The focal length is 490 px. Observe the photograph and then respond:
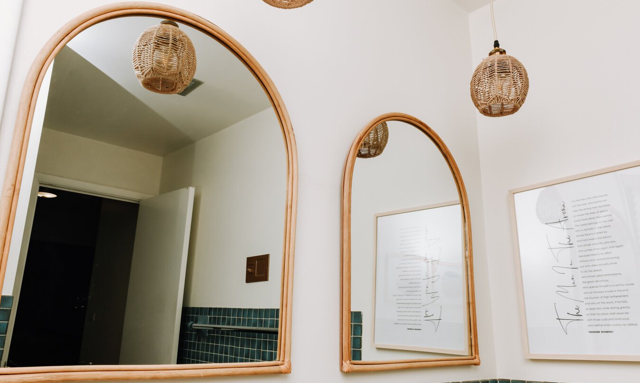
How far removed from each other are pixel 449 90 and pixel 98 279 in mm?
1637

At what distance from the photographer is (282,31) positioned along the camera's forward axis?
1553 millimetres

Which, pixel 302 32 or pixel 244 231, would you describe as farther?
pixel 302 32

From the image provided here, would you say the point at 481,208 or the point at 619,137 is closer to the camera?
the point at 619,137

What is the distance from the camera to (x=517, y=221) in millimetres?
2028

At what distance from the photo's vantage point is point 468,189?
6.88 ft

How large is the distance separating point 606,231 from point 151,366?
155cm

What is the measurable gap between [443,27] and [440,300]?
1233mm

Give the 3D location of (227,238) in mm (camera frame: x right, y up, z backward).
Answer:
(-244, -123, -1313)

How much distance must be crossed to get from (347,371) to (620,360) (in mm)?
940

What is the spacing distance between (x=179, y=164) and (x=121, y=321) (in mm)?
395

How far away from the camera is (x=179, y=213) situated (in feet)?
4.10

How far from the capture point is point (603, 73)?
74.7 inches

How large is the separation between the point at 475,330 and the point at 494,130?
887mm

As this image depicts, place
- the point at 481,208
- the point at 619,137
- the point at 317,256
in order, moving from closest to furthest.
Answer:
1. the point at 317,256
2. the point at 619,137
3. the point at 481,208

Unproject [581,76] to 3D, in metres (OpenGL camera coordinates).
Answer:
(1.04, 0.46, -1.96)

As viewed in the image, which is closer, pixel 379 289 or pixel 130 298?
pixel 130 298

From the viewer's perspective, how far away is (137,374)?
1078mm

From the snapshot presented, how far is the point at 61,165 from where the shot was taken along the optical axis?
107 cm

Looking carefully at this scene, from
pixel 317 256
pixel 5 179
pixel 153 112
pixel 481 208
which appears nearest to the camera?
pixel 5 179

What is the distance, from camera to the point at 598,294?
68.6 inches

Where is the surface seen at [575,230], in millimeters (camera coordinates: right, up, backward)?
(952, -145, -1840)

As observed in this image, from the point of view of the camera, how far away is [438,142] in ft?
6.51
